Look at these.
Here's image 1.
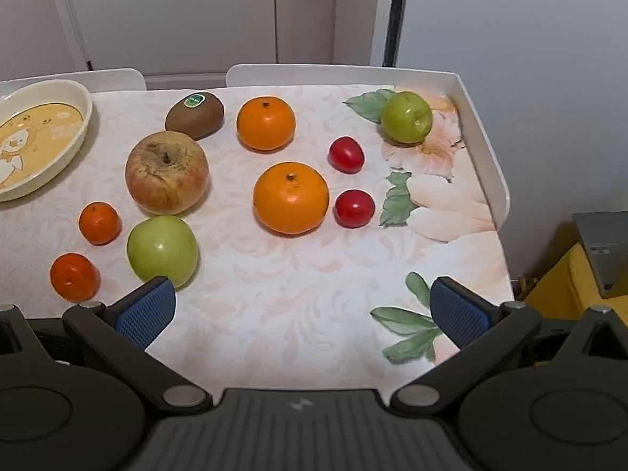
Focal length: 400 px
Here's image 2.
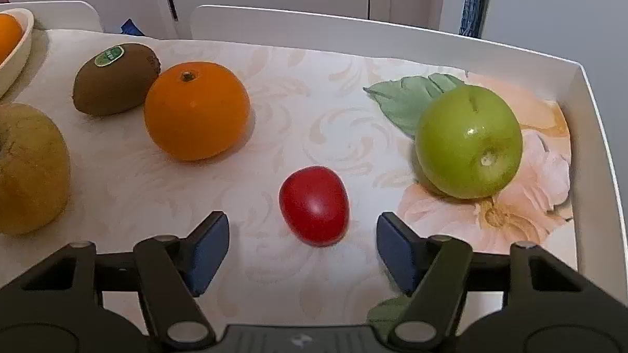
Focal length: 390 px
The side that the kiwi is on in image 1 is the left.
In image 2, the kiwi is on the left.
